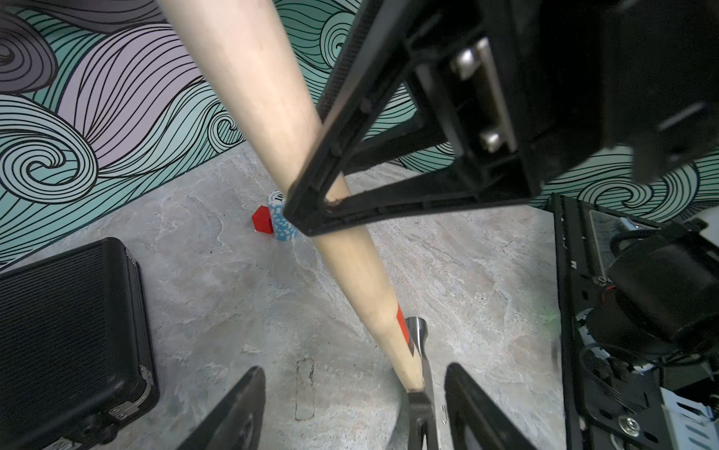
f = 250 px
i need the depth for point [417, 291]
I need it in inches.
Estimated at 13.9 inches.

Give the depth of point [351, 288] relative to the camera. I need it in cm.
12.3 centimetres.

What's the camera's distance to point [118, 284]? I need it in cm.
It's roughly 28.1 centimetres from the lens.

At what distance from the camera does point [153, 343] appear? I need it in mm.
It's roughly 296 millimetres from the lens.

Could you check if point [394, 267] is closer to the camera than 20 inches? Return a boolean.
True

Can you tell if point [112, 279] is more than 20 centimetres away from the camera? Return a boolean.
True

